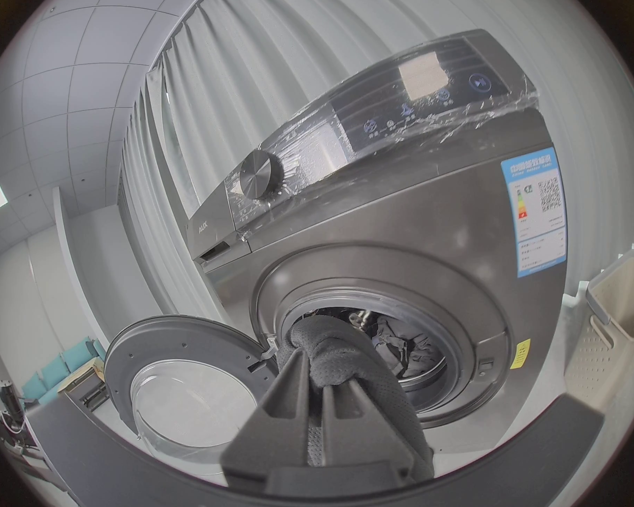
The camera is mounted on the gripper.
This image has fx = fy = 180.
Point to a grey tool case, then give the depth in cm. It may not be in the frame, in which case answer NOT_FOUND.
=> NOT_FOUND
Which lies at the greater depth: the spot at pixel (478, 250) or the spot at pixel (204, 227)?
=> The spot at pixel (204, 227)
Find any garment. Give the pixel, then the depth in cm. It may not be in the frame, in which case answer NOT_FOUND.
=> (338, 355), 7.5 cm
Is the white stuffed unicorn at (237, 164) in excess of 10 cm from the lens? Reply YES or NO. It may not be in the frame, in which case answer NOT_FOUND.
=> NOT_FOUND
